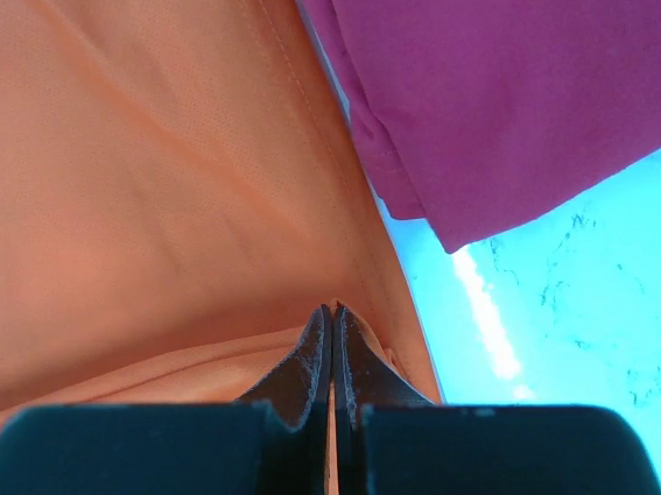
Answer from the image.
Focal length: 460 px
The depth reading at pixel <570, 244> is 16.6 cm.
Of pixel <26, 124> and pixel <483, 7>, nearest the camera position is pixel <483, 7>.
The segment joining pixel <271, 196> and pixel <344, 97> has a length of 4.4 cm.
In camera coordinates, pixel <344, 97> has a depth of 15.9 cm.
